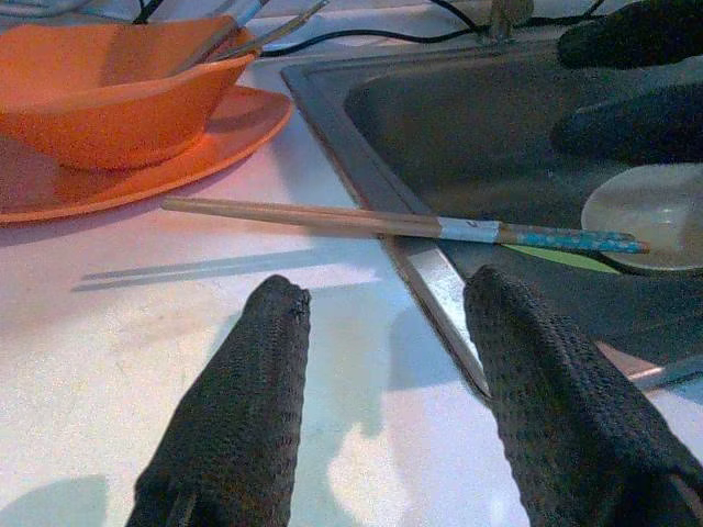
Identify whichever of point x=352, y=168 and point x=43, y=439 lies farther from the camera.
point x=352, y=168
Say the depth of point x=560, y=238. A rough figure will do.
22 cm
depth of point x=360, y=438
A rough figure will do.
14 cm
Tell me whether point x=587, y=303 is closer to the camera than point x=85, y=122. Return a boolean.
true
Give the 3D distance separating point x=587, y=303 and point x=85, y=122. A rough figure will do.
24 cm
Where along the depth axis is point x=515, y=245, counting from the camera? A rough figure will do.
21 cm
